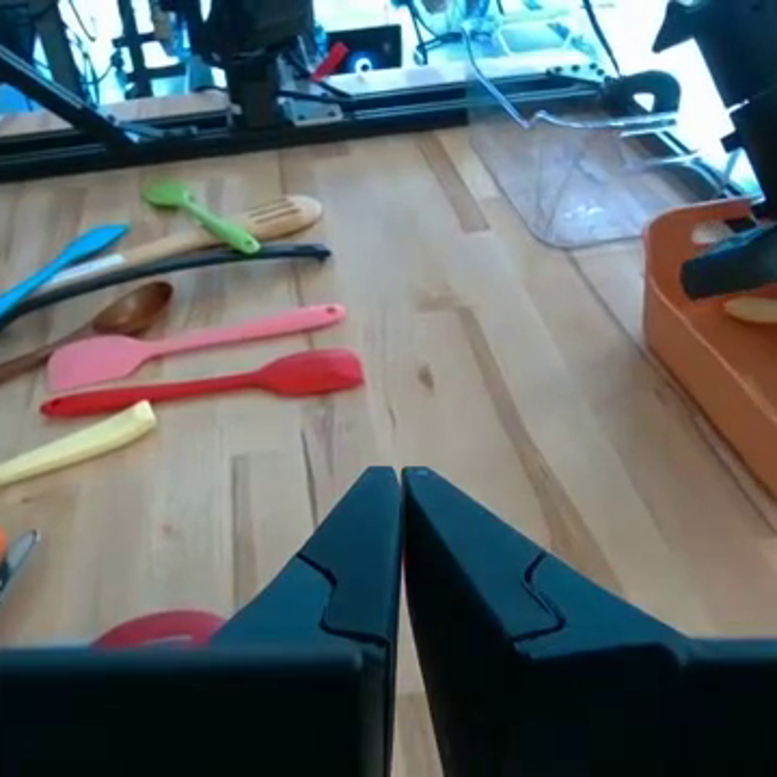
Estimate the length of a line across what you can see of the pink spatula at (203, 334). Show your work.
Actual span ≈ 20.1 cm
Opposite edges: (48, 372), (332, 304)
Span in pixels = √((332 - 48)² + (372 - 304)²) = 292 px
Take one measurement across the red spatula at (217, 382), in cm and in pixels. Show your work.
Actual span ≈ 20.5 cm
Opposite edges: (45, 402), (360, 367)
Span in pixels = √((360 - 45)² + (402 - 367)²) = 317 px
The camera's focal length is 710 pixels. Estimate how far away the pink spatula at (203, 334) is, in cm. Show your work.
Distance from the camera = focal length · actual span / span in pixels = 710 · 20.1 / 292 = 48.9 cm
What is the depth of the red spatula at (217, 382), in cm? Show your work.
Distance from the camera = focal length · actual span / span in pixels = 710 · 20.5 / 317 = 45.9 cm
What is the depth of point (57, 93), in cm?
67.0
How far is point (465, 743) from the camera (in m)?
0.076
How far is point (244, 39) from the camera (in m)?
0.647
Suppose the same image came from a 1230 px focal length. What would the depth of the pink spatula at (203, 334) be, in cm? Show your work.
Distance from the camera = focal length · actual span / span in pixels = 1230 · 20.1 / 292 = 84.7 cm
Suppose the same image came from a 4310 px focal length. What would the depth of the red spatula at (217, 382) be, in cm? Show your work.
Distance from the camera = focal length · actual span / span in pixels = 4310 · 20.5 / 317 = 278.7 cm
